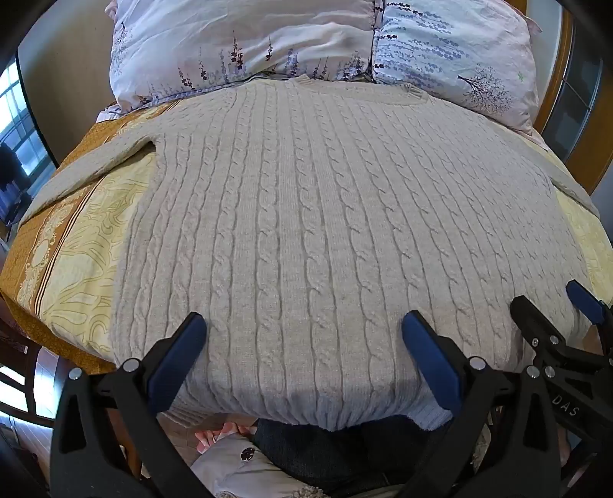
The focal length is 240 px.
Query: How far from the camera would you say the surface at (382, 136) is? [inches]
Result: 8.2 in
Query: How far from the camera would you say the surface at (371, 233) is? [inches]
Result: 5.4 in
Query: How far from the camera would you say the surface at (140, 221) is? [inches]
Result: 5.5 in
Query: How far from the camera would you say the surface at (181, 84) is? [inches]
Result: 11.8 in
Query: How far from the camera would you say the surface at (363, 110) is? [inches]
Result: 9.5 in
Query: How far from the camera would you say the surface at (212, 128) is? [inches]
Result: 8.4 in
